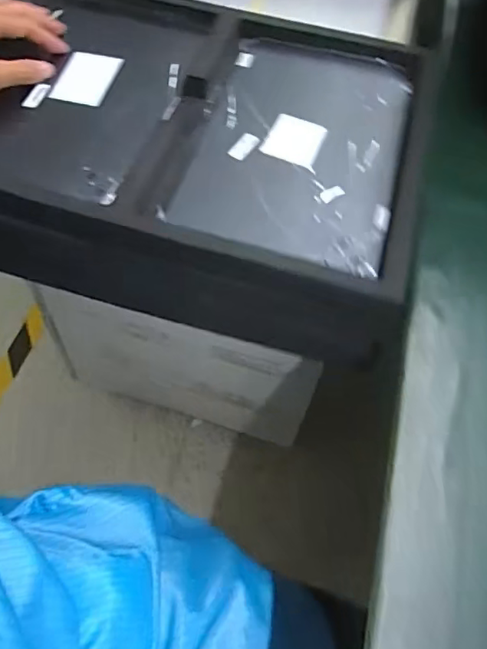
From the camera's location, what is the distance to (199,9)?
20.86 inches

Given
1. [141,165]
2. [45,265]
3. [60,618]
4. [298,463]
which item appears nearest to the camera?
[60,618]

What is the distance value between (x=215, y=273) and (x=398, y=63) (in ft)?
0.967

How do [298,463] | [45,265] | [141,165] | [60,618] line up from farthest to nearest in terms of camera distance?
[298,463] → [45,265] → [141,165] → [60,618]

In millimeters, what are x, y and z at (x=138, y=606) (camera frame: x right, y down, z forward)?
(-75, 193, 460)

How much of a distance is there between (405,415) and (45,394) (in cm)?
92.1

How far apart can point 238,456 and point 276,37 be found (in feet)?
2.555

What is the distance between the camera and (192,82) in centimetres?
49.2

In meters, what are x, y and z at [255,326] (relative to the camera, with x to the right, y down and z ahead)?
(0.011, -0.003, 0.493)

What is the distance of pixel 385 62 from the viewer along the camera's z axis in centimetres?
51.8

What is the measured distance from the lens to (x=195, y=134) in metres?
0.475

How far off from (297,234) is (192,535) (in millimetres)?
304

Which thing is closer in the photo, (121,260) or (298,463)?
(121,260)

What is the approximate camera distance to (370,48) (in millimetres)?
517

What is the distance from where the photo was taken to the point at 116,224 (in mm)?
407

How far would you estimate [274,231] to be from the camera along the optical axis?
419 mm

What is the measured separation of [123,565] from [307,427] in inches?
24.29

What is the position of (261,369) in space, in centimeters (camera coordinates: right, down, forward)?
(2.7, 5.3, 81.8)

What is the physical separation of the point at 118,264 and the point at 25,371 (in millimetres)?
763

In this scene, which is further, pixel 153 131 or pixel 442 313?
pixel 153 131

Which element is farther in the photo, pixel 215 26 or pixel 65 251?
pixel 215 26

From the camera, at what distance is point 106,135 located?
1.537 feet

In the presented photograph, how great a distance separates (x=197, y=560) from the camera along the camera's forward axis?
1.735 ft
